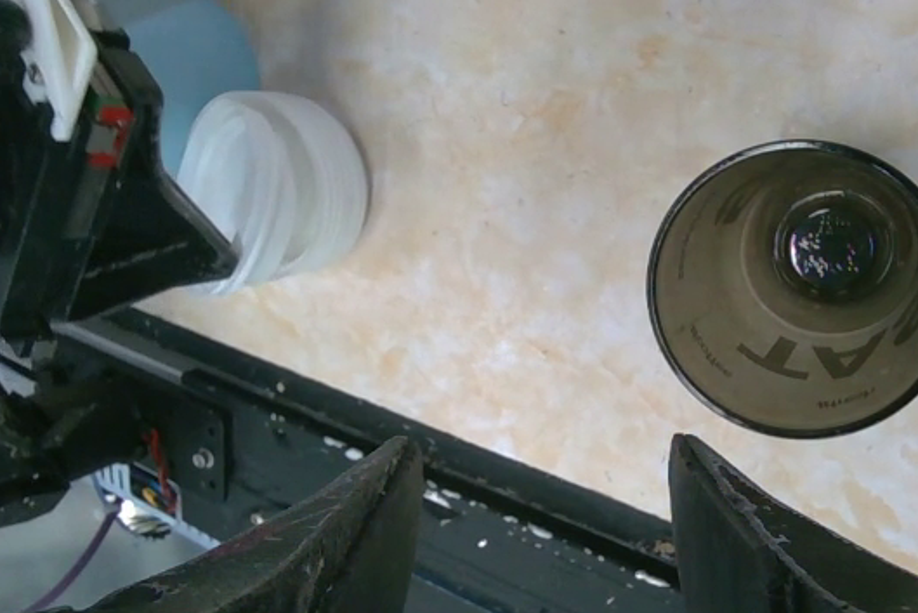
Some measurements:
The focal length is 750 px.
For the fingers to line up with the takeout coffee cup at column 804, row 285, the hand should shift 101 millimetres right.
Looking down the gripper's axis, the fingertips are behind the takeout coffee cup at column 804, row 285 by 134 millimetres.
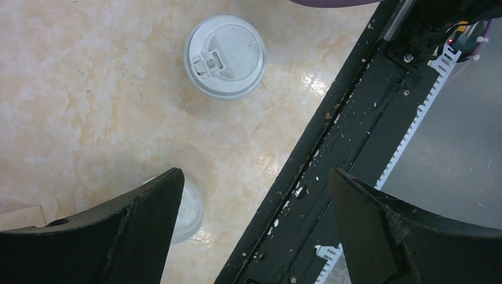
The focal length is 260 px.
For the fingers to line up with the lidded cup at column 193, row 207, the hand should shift 81 millimetres left.
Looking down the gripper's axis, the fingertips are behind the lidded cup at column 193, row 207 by 68 millimetres.
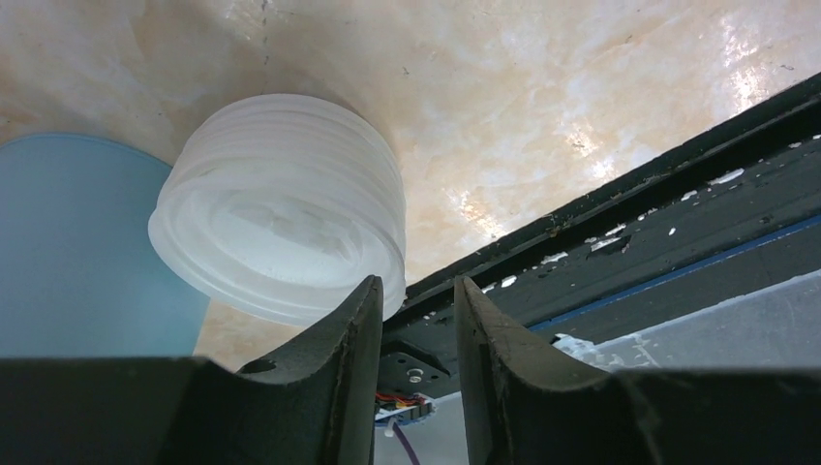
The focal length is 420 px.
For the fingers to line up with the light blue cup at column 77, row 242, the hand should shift 125 millimetres left.
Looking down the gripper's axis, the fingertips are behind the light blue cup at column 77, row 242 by 14 millimetres.
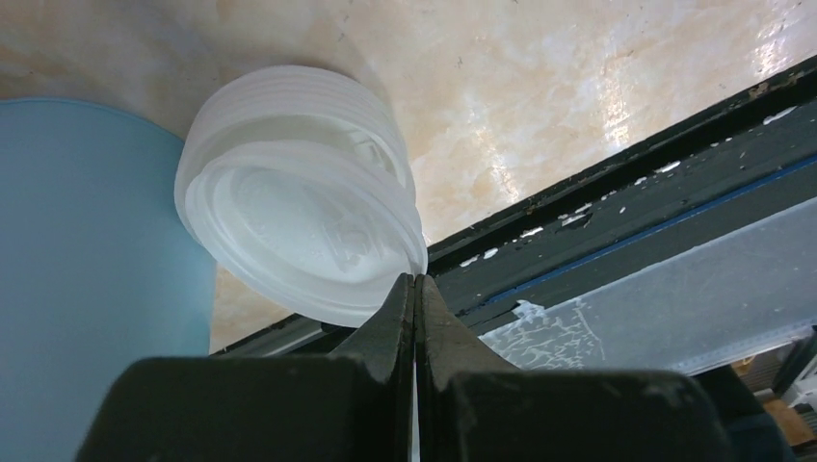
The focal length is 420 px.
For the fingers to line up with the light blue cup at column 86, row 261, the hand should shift 100 millimetres left.
